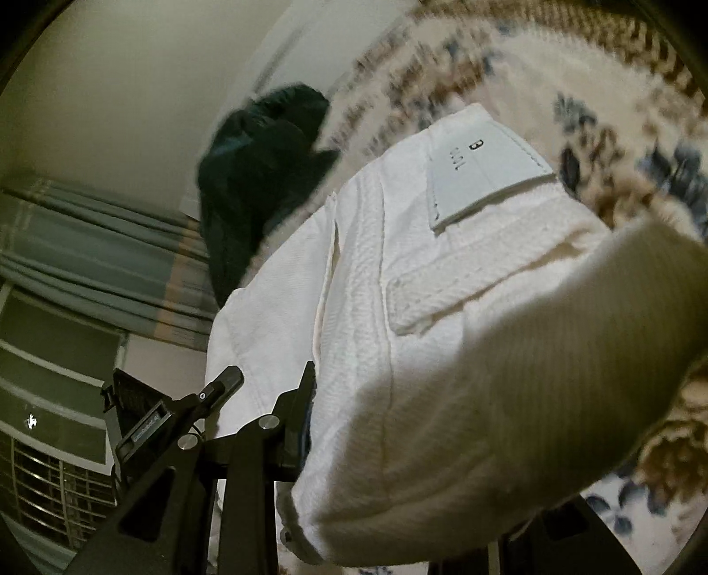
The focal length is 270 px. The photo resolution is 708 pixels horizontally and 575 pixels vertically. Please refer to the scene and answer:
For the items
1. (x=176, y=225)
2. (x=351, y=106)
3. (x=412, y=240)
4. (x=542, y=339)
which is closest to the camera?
(x=542, y=339)

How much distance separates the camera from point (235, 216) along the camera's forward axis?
0.878 m

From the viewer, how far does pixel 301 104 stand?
1.000 metres

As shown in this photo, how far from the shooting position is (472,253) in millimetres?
97

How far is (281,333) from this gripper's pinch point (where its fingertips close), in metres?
0.093

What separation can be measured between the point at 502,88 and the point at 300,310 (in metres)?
0.469

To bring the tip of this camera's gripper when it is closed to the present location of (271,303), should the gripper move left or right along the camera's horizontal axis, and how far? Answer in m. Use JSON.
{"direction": "left", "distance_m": 0.071}

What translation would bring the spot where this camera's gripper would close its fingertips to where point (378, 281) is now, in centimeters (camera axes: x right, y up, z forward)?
(1.1, 4.6, 0.1)

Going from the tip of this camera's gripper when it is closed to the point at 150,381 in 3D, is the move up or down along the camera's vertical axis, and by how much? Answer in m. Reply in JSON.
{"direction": "down", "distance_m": 0.403}

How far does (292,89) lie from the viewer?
1.047 meters

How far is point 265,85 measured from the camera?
3.578 ft

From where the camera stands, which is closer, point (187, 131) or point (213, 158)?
point (213, 158)

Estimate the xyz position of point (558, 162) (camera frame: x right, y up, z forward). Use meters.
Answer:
(0.238, 0.160, 0.219)

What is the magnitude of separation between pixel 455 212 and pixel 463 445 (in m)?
0.093

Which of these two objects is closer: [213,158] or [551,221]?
[551,221]

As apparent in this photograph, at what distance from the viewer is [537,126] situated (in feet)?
0.800

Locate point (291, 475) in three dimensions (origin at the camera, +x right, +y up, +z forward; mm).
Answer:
(-19, -54, 70)

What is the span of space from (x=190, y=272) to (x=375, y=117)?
4.927ft

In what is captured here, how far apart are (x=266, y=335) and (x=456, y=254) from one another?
16.7 cm

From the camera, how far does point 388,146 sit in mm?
530

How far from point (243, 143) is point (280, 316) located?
0.888m

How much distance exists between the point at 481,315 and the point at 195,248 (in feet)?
6.352

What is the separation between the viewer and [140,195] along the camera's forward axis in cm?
140.8

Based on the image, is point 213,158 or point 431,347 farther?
point 213,158

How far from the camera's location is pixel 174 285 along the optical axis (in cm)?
141.6

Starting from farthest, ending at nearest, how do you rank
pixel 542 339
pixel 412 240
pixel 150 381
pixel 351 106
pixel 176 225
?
1. pixel 176 225
2. pixel 150 381
3. pixel 351 106
4. pixel 412 240
5. pixel 542 339

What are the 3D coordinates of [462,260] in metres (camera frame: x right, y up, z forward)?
(0.042, 0.015, 0.099)
